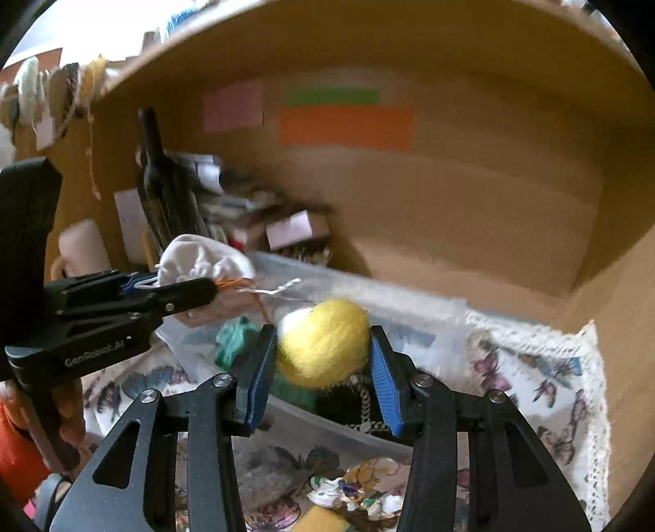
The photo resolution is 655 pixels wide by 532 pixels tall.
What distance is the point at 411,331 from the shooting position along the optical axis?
0.291 metres

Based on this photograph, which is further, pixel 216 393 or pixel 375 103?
pixel 375 103

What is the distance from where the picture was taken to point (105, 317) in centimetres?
9.0

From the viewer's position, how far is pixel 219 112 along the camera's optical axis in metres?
0.375

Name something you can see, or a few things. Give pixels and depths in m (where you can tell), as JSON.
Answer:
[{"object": "floral scrap", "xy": [360, 487]}, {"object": "clear plastic bin", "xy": [409, 303]}, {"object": "yellow fuzzy chick toy", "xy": [323, 343], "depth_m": 0.101}, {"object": "yellow sponge", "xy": [323, 519]}, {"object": "butterfly-print cloth", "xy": [544, 368]}]

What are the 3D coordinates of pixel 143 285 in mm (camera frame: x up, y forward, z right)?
(-10, 151, -130)

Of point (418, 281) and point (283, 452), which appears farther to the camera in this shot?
point (418, 281)

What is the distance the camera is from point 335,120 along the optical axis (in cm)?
31.7

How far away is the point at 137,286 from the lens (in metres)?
0.148

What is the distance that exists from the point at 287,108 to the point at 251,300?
31.4cm

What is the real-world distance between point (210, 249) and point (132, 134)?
38.3 centimetres

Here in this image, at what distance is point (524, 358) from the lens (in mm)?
220

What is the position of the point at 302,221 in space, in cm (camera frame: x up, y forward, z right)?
(6.9, 34.1, -2.6)

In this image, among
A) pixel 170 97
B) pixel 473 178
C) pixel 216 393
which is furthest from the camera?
pixel 170 97

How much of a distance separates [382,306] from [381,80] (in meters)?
0.310

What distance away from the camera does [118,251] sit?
0.358 metres

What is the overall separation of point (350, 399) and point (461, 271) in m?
0.272

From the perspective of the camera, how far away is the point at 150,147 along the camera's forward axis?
0.833 ft
